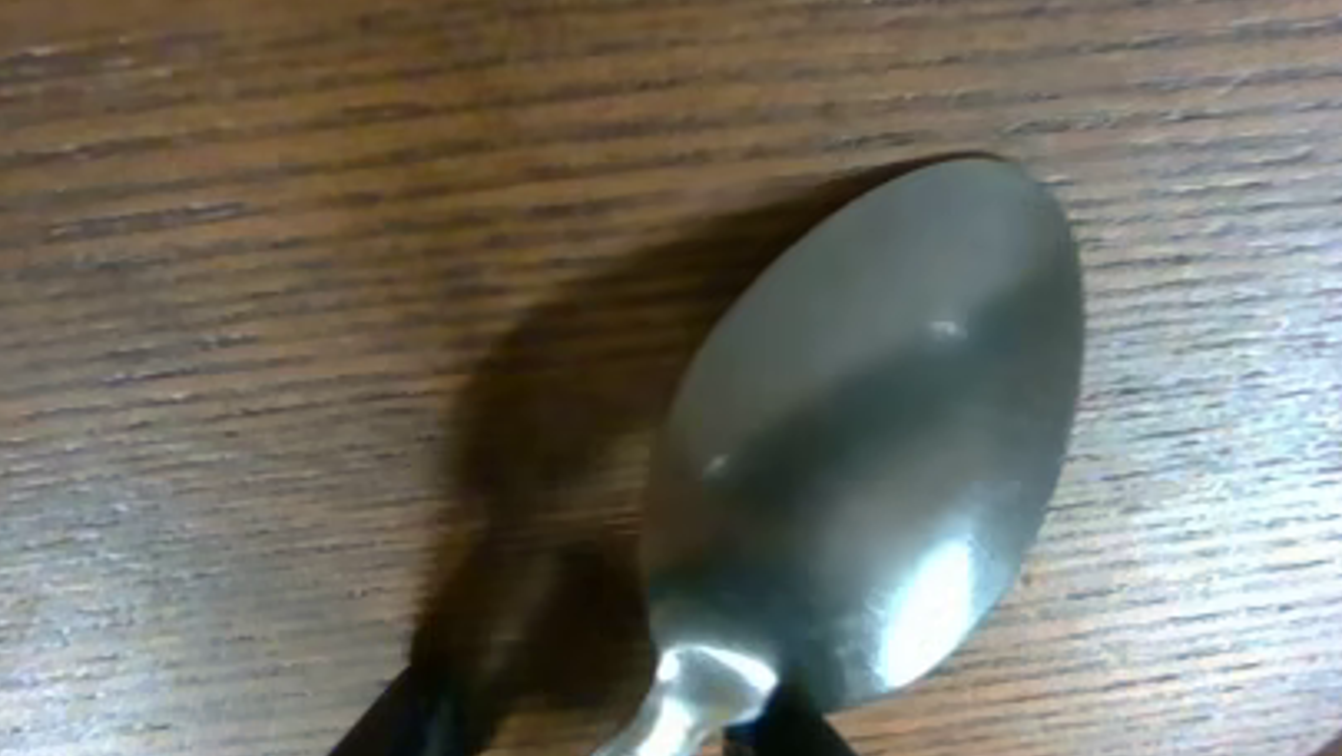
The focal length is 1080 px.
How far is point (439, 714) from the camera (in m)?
0.09
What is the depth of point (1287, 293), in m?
0.09
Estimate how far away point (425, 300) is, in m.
0.08
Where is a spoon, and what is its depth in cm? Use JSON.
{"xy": [873, 412], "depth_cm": 8.0}
